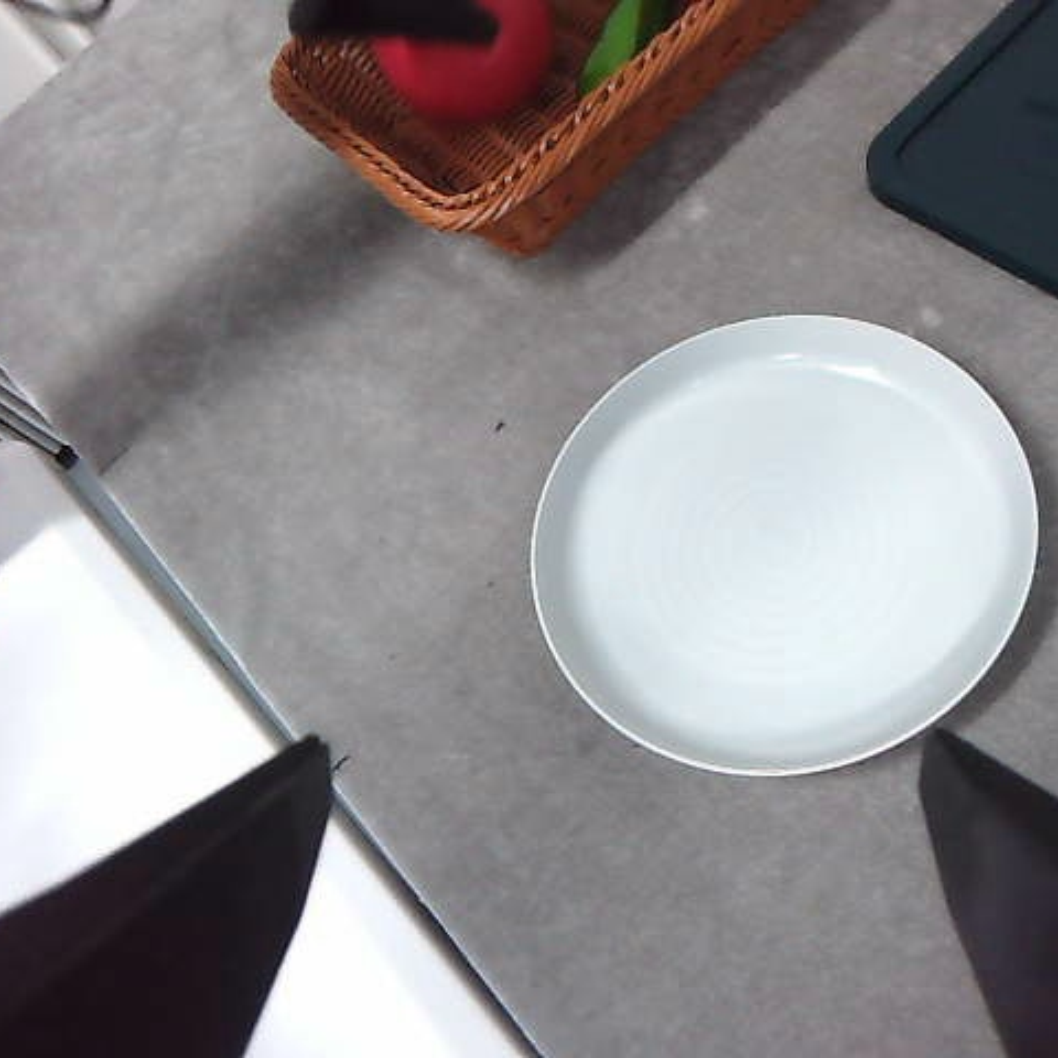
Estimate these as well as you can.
For the white plate near (787, 523) to reach the green vegetable near (631, 34), which vertical direction in the image does it need to move?

up

Horizontal position check: is the tomato near (455, 82) right or left of the white plate near (787, 523) in the image?

left

Do you think the white plate near (787, 523) is narrow enough for the gripper fingers if they open to 400 millimeters? (yes/no)

yes

Going by the image alone, is the white plate near (787, 523) on the right or the left of the basket near (512, 177)?

right

The green vegetable near (631, 34) is the target. Which way does the tomato near (455, 82) have to move in the image to reach it, right or left?

right

Looking at the frame, which way is the tomato near (455, 82) from the white plate near (787, 523), up or down?

up

